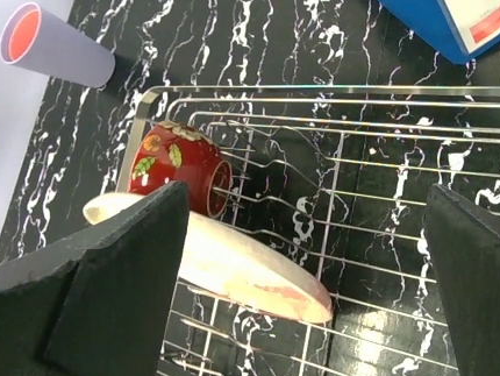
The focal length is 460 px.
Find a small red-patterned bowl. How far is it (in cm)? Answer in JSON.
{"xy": [175, 153], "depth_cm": 40.4}
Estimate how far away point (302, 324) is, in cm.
43.1
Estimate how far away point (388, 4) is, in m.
0.442
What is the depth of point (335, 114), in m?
0.474
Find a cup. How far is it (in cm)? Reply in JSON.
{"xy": [40, 42], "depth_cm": 56.9}
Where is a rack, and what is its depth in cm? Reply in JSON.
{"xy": [337, 164], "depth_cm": 45.6}
